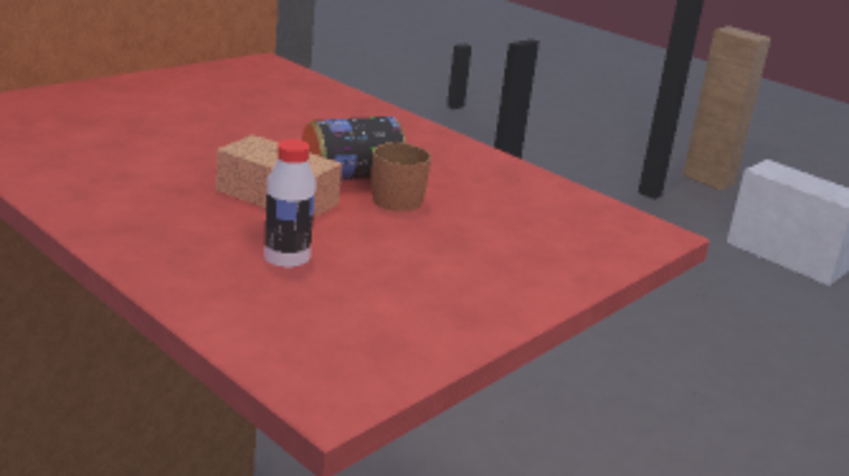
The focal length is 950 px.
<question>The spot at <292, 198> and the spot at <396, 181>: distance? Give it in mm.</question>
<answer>181mm</answer>
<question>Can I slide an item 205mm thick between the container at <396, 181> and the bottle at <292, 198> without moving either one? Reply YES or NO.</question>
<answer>NO</answer>
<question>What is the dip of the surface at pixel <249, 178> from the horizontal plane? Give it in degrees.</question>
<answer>90 deg</answer>
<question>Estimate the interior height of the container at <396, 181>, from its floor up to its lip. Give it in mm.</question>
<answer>54mm</answer>
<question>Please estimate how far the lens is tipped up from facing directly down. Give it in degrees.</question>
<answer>63 deg</answer>
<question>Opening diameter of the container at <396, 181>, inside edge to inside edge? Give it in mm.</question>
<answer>63mm</answer>
